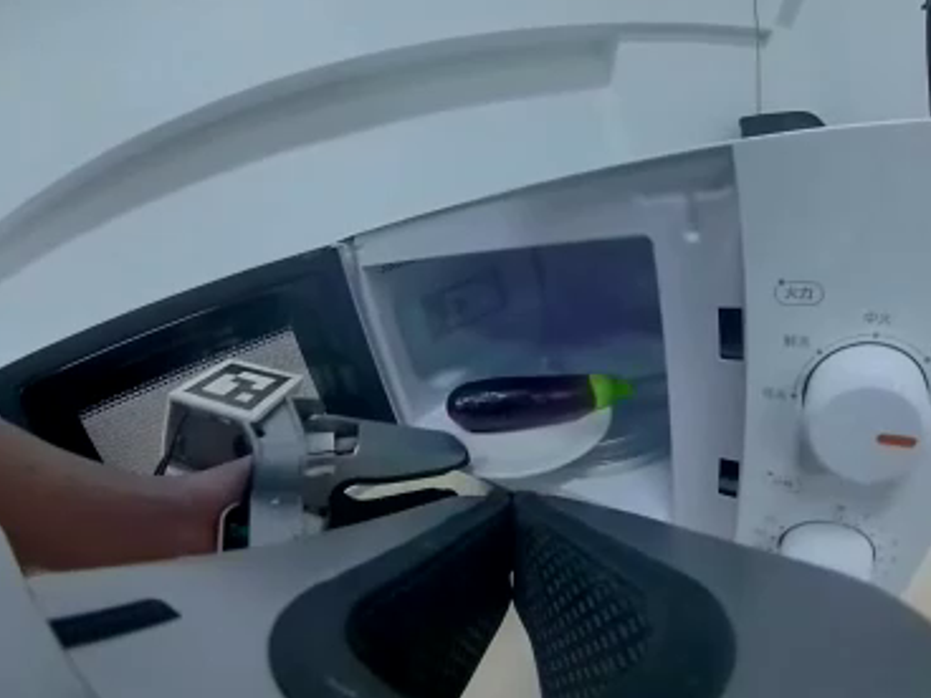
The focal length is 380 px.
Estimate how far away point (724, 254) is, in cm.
14.0
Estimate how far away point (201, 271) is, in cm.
102.0
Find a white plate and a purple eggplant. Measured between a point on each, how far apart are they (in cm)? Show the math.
White plate: at (545, 448), depth ≈ 28.9 cm
Purple eggplant: at (530, 398), depth ≈ 31.0 cm
Gap across the image ≈ 3.8 cm
Depth gap = 31.0 − 28.9 = 2.1 cm
Total distance = √(gap across the image² + depth gap²) = √(3.8² + 2.1²) = 4.3 cm
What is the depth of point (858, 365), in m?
0.087
